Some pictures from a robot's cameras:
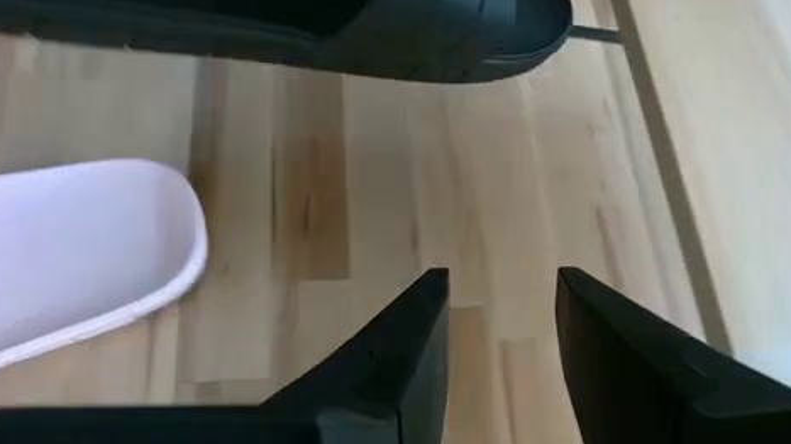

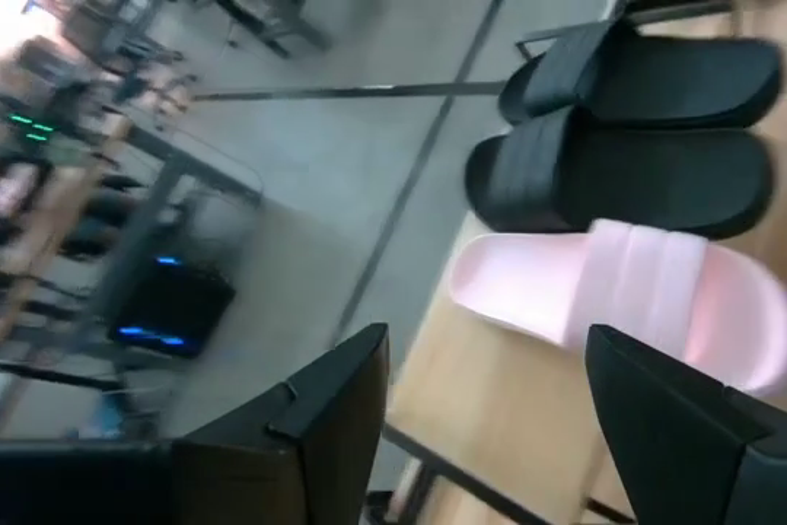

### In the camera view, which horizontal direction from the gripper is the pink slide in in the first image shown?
left

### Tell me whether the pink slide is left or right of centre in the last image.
right

